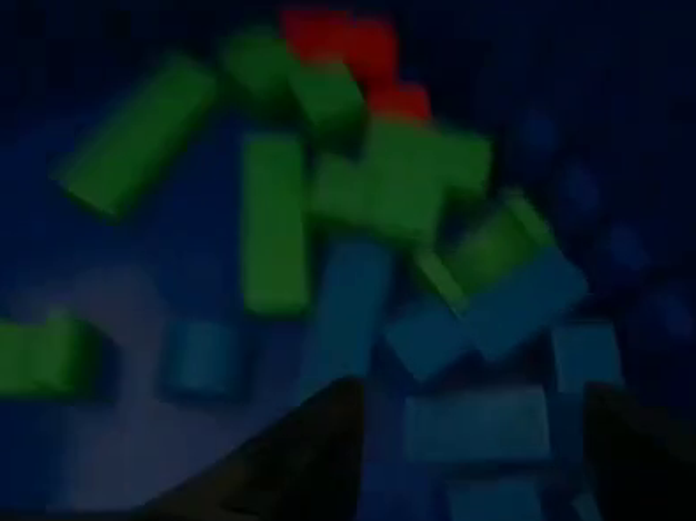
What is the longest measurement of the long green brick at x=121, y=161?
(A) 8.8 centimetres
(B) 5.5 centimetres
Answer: (A) 8.8 centimetres
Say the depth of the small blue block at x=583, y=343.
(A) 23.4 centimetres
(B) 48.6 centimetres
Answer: (A) 23.4 centimetres
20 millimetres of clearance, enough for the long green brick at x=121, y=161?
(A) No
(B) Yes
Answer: (A) No
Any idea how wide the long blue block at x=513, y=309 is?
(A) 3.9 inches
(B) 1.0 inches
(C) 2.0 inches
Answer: (B) 1.0 inches
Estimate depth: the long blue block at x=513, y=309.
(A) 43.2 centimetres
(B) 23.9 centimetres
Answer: (B) 23.9 centimetres
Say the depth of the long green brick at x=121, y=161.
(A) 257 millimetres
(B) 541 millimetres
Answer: (A) 257 millimetres
